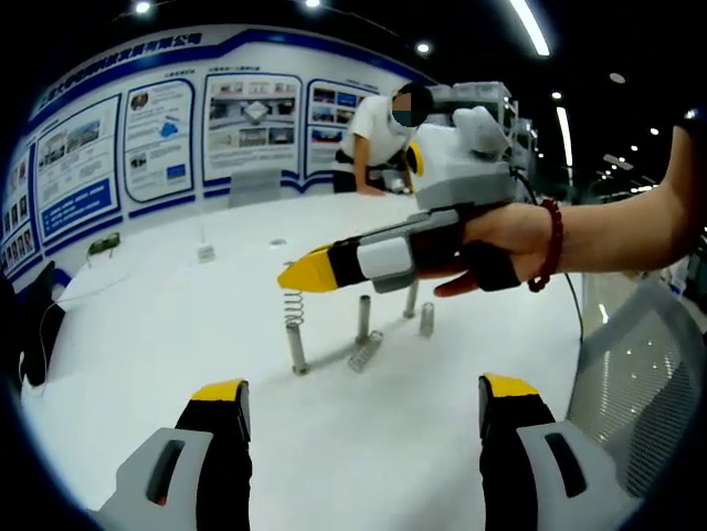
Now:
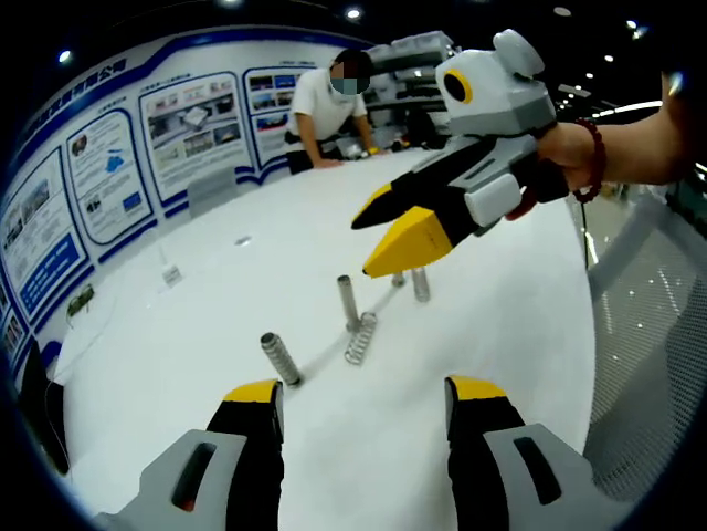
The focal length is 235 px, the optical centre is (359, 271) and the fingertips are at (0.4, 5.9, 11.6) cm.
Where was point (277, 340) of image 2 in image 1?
[298, 330]
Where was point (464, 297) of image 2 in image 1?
[461, 340]
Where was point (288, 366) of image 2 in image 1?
[300, 355]
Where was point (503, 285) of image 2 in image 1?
[497, 339]
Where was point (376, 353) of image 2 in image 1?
[375, 365]
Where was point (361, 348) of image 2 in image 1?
[364, 358]
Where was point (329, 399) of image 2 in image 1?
[327, 392]
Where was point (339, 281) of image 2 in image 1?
[361, 299]
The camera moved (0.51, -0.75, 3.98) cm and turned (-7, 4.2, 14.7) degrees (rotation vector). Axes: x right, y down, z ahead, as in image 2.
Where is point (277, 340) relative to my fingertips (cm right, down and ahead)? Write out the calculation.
In image 1: (298, 330)
Lens distortion: small
Corrected for the turn = (298, 330) rotated by (7, -4.2, -14.7) degrees = (295, 317)
Disparity in y = 317 - 340 = -23 px
Pixels from centre = 317 - 271 = 46 px
Depth = (focal length * move down - pixels from centre * move ahead) / disparity = (235 * (-0.75) - 46 * 3.98) / (-23) = (-176.25 - 183.08) / (-23) = -359.33 / (-23) = 15.6 cm
Right of the camera: about -5.9 cm
Down from the camera: about 5.0 cm
From the fingertips = (right, down, depth) - fingertips = (-5.9, 5.0, 15.6) - (0.4, 5.9, 11.6) = (-6.3, -0.9, 4.0) cm
Between the fingers? no
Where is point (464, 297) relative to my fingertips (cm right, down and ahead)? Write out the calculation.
In image 1: (461, 340)
Lens distortion: too large to triangulate
Depth: about 23.3 cm
Right of the camera: about 11.3 cm
Down from the camera: about 2.8 cm
From the fingertips = (right, down, depth) - fingertips = (11.3, 2.8, 23.3) - (0.4, 5.9, 11.6) = (10.9, -3.1, 11.7) cm
Between the fingers? no
